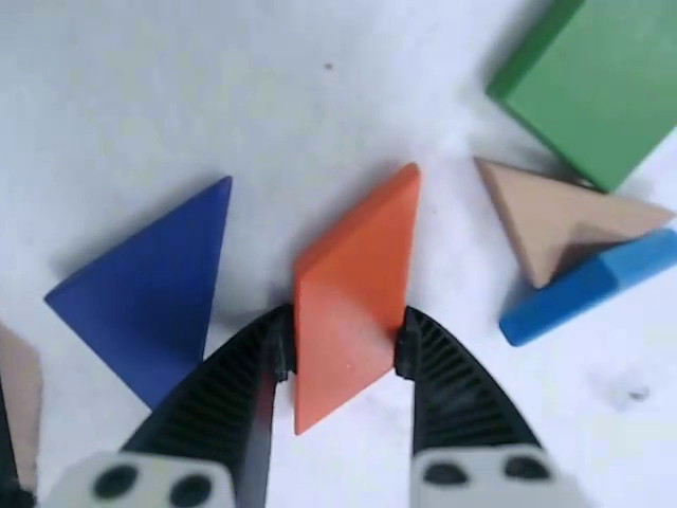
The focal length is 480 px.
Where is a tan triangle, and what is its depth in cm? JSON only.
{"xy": [550, 222], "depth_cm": 12.2}
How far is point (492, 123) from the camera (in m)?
0.116
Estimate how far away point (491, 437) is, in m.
0.087
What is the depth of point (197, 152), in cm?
11.2
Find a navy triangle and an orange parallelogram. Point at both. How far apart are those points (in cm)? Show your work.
Navy triangle: at (149, 297), depth ≈ 12.9 cm
Orange parallelogram: at (349, 307), depth ≈ 12.9 cm
Difference across the image ≈ 5.4 cm
Depth difference = 12.9 - 12.9 = 0.0 cm
Total distance = √(difference across the image² + depth difference²) = √(5.4² + 0.0²) = 5.4 cm
